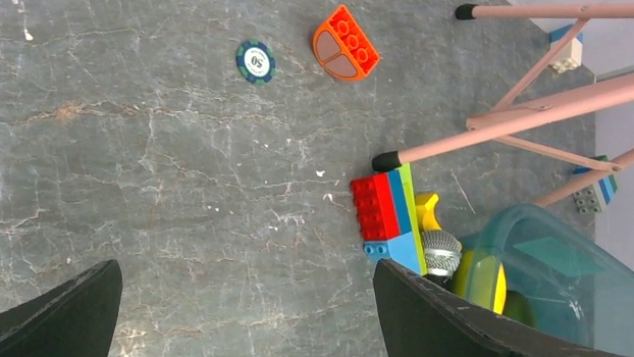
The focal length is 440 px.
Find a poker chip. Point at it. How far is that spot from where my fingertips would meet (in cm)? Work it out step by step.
Where the fingertips would meet: pixel (246, 269), depth ≈ 14.9 cm
Poker chip: pixel (256, 60), depth ≈ 39.6 cm
Forward = object depth − fingertip depth = 39.6 − 14.9 = 24.7 cm
Right of the fingertips ≈ 0.5 cm
Down from the fingertips ≈ -15.7 cm
Straight-line distance = √(forward² + right² + down²) = √(24.7² + 0.5² + (-15.7)²) = 29.3 cm
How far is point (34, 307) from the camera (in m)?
0.100
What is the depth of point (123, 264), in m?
0.324
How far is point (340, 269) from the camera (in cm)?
43.3
